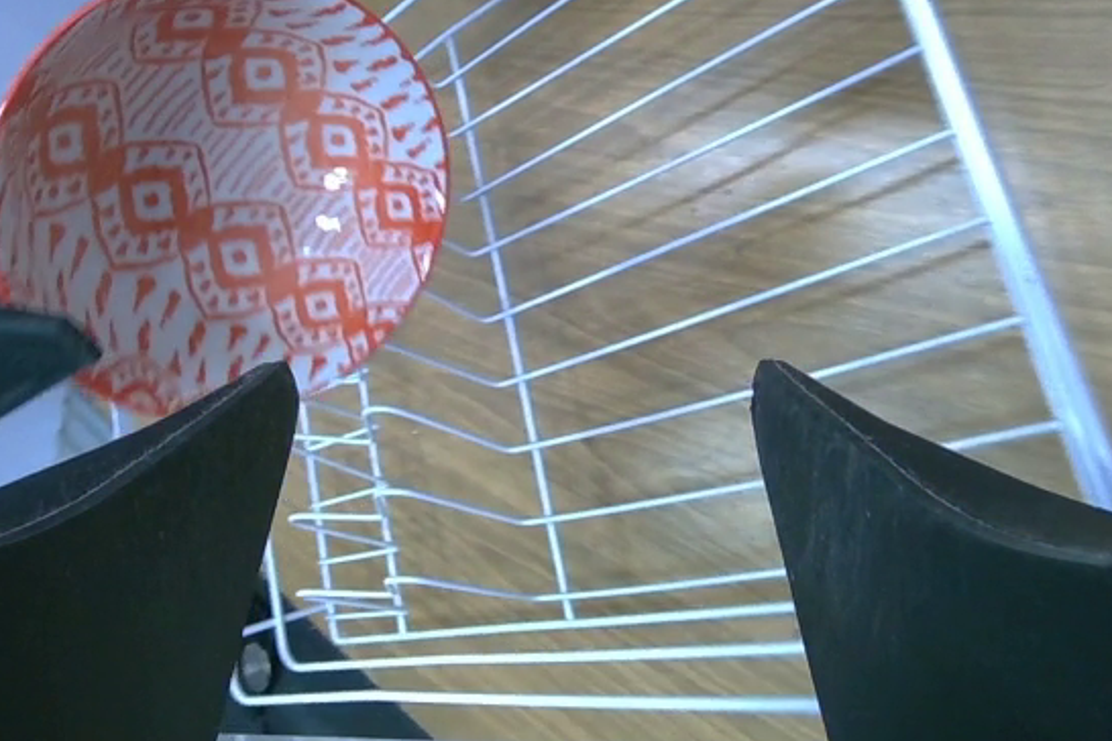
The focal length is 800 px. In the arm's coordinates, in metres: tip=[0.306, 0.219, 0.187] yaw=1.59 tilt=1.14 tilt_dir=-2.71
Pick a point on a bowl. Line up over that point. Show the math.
Bowl: at (214, 169)
Where the gripper would land: (854, 371)
Error right in the picture ≈ -0.120 m
Error up in the picture ≈ 0.060 m
Picture right, in the arm's axes = (cos(yaw), sin(yaw)) = (cos(1.59), sin(1.59)) = (-0.019, 1.000)
Picture up, in the arm's axes = (-sin(yaw), cos(yaw)) = (-1.000, -0.019)
Move = error right · picture right + error up · picture up = -0.120 · (-0.019, 1.000) + 0.060 · (-1.000, -0.019) = (-0.058, -0.121) m
New position = tip + move = (0.306, 0.219) + (-0.058, -0.121) = (0.248, 0.098) m
Distance to move = √((-0.058)² + (-0.121)²) = 0.134 m
Lined up before the move (within 0.02 m)? 0.134 ≥ 0.02, so no
